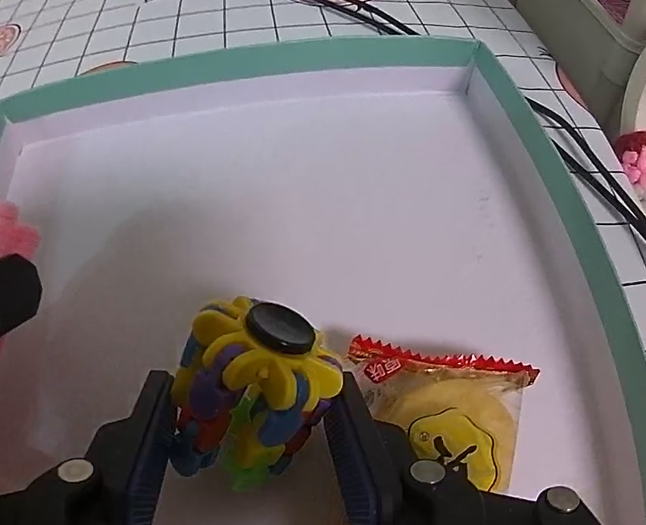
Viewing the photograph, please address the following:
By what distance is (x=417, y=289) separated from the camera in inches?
6.14

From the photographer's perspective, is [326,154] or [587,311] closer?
[587,311]

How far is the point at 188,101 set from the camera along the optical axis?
0.621 feet

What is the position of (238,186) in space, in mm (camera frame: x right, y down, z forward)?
(-32, -29, 174)

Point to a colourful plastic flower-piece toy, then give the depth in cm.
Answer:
(258,387), 9.6 cm

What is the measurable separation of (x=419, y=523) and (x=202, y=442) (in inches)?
2.17

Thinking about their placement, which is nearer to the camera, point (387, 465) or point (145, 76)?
point (387, 465)

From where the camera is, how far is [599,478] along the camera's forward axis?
12.3 cm

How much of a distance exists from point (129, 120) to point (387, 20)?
15.0 cm

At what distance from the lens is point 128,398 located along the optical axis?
0.13 m

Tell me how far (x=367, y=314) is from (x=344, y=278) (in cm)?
1.5

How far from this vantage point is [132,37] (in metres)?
0.24

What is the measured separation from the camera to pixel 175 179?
6.88 inches

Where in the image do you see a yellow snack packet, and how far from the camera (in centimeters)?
[432,410], 10.9 centimeters

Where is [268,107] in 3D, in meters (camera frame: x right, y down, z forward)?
(-0.022, -0.068, 0.195)

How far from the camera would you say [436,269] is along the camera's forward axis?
0.526ft

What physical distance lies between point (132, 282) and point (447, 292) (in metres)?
0.11

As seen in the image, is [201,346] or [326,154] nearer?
[201,346]

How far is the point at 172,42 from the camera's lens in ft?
0.76

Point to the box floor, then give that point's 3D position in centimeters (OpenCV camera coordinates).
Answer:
(273, 198), at (-1.8, -2.4, 17.2)
